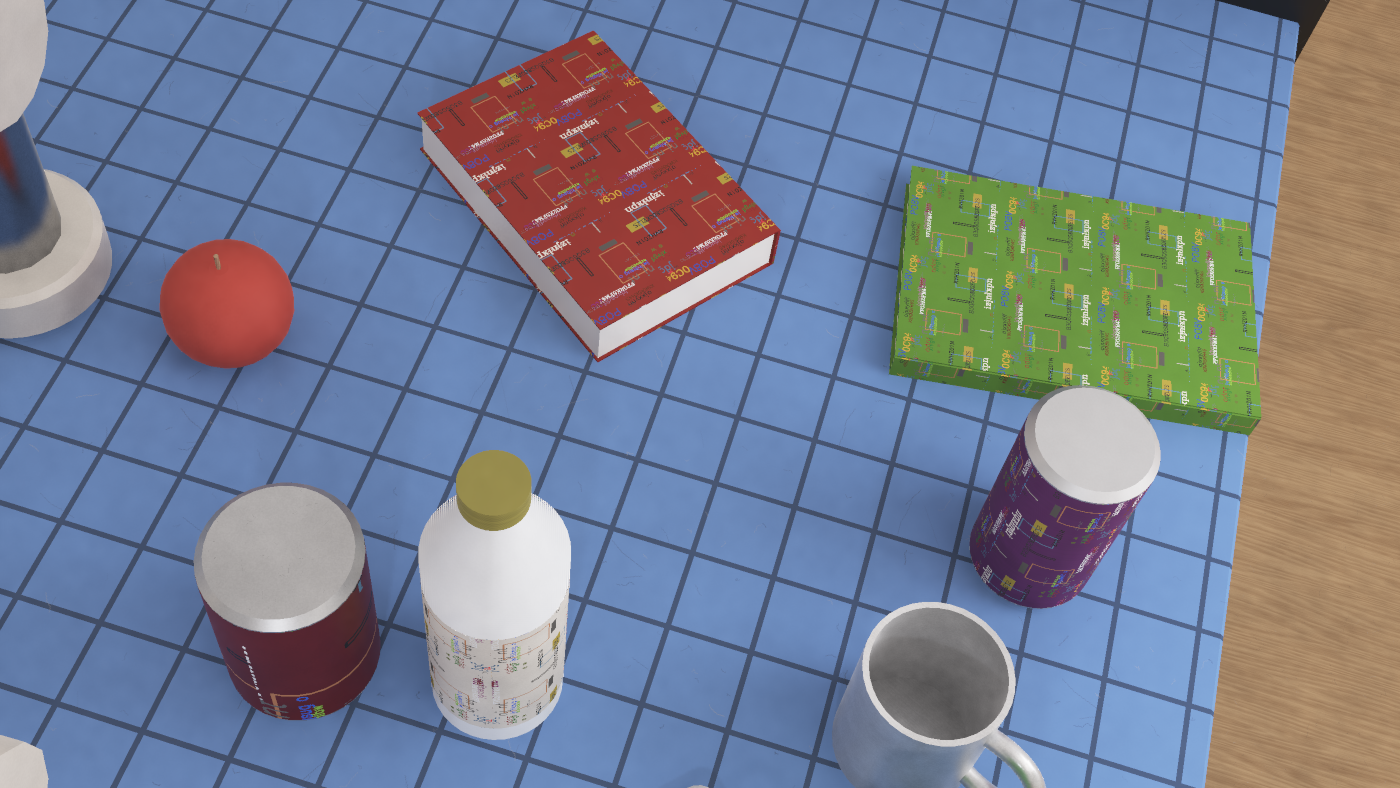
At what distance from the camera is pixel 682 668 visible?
32.87 inches

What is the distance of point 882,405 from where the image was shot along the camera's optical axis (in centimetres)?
93.3

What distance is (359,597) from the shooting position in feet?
2.426

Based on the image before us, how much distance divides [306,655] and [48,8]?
0.519m

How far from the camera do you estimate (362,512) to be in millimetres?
865

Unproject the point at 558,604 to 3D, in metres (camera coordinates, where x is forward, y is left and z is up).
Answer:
(0.715, 0.061, -0.091)

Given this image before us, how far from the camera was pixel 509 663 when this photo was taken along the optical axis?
73.1 cm

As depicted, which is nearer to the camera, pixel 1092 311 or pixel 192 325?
pixel 192 325

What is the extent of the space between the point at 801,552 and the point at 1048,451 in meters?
0.157

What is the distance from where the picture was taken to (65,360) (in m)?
0.898

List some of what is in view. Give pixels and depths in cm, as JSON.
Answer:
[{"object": "bottle", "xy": [495, 599], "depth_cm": 68.5}]

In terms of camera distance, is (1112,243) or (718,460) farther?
(1112,243)

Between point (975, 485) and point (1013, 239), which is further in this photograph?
point (1013, 239)

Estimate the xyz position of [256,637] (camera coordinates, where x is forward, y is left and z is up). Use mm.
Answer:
(717, 192, -105)

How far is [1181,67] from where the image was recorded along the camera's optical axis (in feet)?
3.613

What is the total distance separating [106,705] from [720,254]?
0.401 meters

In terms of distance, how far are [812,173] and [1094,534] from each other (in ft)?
1.064

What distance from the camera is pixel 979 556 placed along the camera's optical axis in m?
0.867
